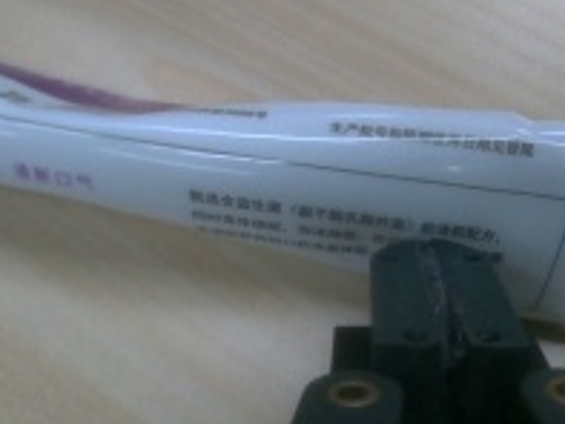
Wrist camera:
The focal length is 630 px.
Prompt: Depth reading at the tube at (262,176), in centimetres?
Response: Around 11.7 cm

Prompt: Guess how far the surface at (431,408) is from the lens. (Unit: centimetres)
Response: Around 7.2 cm

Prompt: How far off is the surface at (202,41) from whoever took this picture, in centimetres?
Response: Around 15.9 cm

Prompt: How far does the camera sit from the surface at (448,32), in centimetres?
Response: Around 15.6 cm

